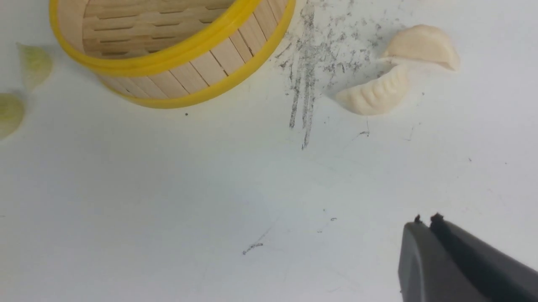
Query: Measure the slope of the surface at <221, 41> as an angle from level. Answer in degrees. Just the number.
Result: 87
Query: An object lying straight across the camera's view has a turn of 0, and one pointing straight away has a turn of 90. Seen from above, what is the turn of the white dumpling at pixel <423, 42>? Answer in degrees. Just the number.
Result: 23
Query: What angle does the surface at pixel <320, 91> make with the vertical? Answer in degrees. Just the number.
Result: 90
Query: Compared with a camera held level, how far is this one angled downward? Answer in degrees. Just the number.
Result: 60
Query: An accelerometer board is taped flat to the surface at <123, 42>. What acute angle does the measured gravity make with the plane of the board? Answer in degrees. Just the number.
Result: 83
